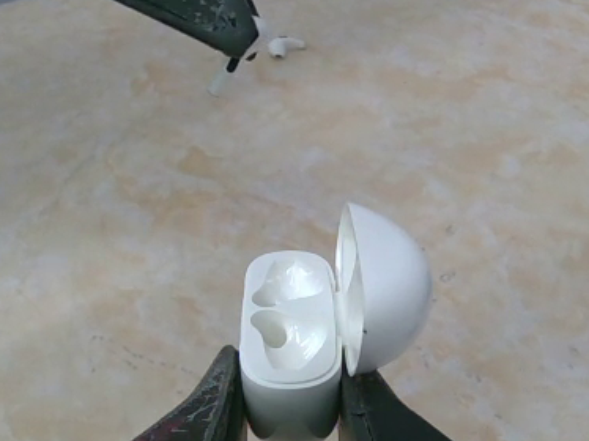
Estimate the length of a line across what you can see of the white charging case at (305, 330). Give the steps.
Real size ≈ 4.6 cm
Endpoints: (244, 398), (399, 228)
Size in pixels = √((399 − 244)² + (398 − 228)²) = 230 px
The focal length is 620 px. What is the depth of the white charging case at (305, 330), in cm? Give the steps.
Depth = focal length × real size ÷ size in pixels = 620 × 4.6 ÷ 230 = 12.4 cm
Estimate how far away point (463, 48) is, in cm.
51.8
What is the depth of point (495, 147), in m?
0.432
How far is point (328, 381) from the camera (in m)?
0.116
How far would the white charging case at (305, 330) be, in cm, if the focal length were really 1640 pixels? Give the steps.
Depth = focal length × real size ÷ size in pixels = 1640 × 4.6 ÷ 230 = 32.8 cm
